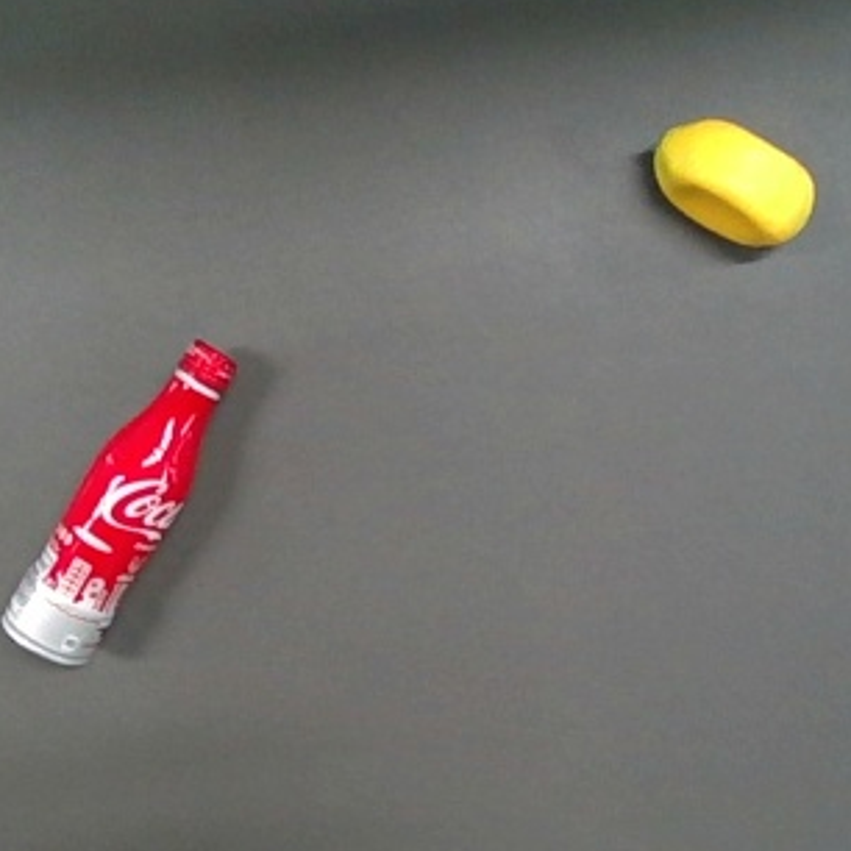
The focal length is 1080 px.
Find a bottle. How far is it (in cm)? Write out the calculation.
Pixel: (129, 499)
Edges: (36, 652), (217, 352)
Apparent size = √((217 − 36)² + (652 − 352)²) = 350 px
Actual size ≈ 19.2 cm
Distance = focal length × actual size / apparent size = 1080 × 19.2 / 350 = 59.2 cm
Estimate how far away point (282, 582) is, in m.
0.614
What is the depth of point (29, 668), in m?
0.621
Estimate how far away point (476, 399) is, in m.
0.601
